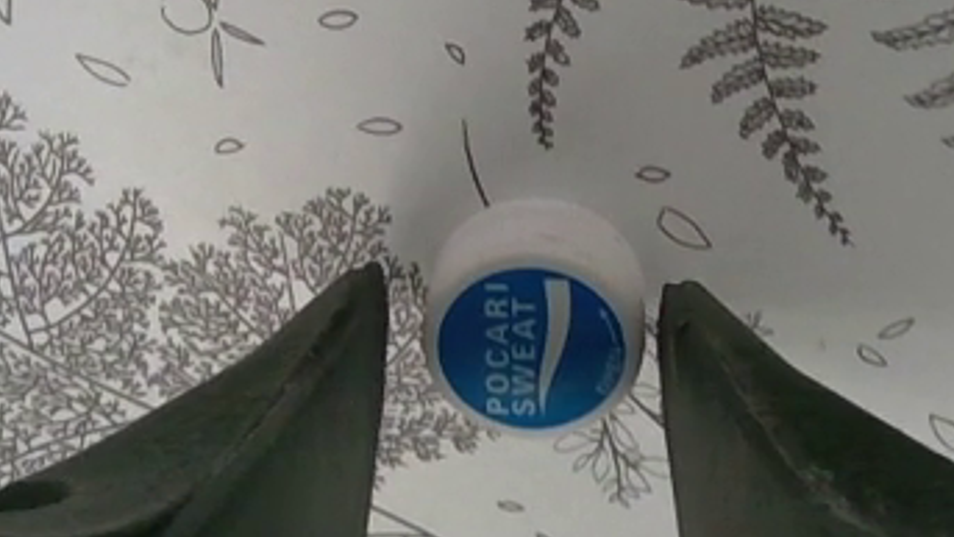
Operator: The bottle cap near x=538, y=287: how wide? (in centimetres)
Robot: 3 centimeters
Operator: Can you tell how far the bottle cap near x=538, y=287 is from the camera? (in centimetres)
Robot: 14 centimeters
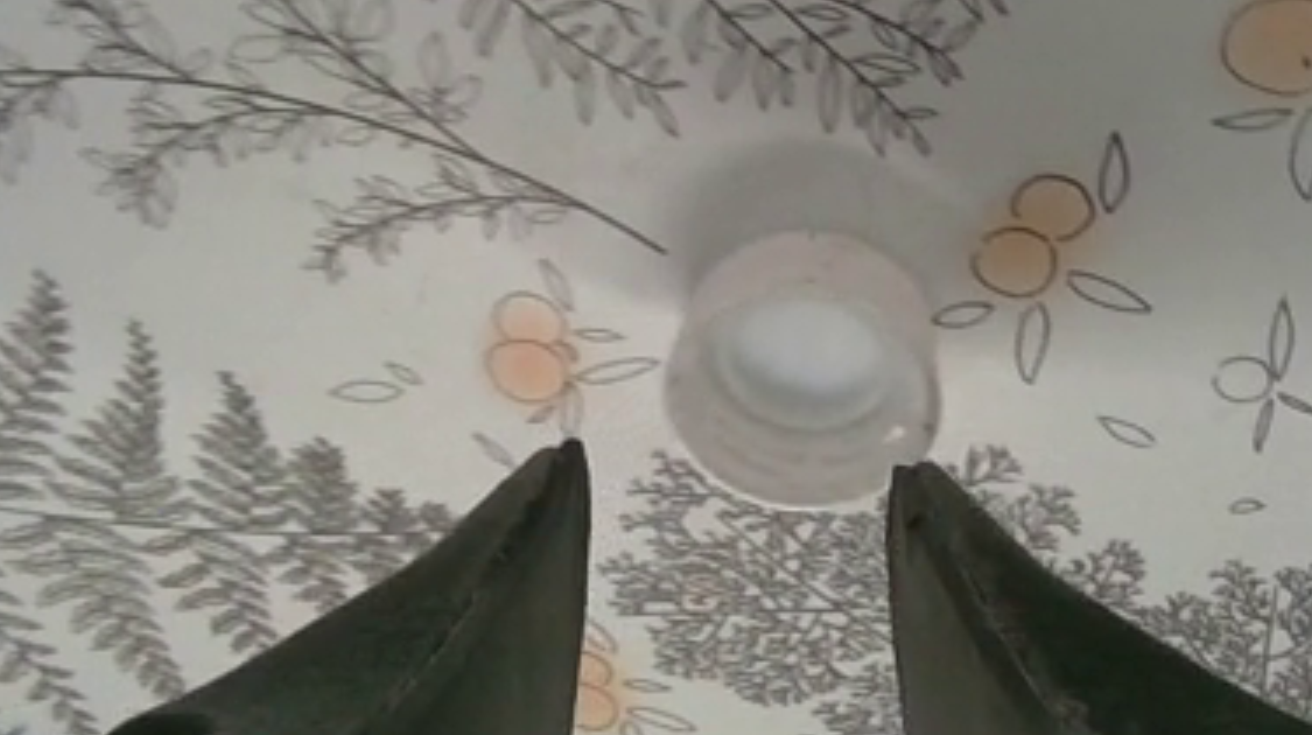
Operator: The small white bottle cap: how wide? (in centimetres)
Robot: 3 centimeters
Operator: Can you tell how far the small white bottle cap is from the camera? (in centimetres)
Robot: 17 centimeters
